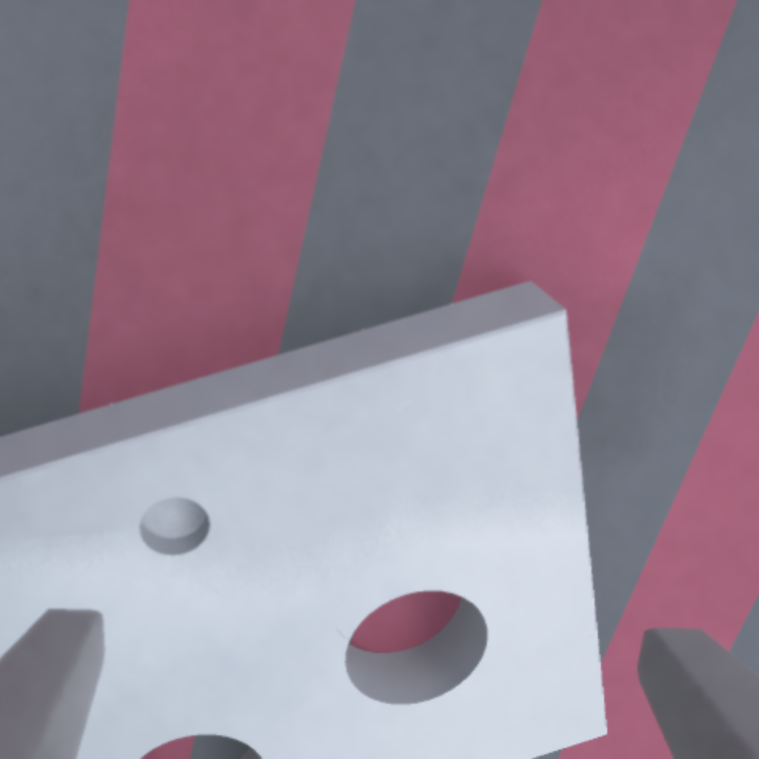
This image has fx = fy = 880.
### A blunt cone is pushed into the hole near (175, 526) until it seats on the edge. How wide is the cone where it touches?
1 cm

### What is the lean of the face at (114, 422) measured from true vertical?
0 degrees

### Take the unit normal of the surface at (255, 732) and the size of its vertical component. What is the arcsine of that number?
90 degrees

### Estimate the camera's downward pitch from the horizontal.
60 degrees

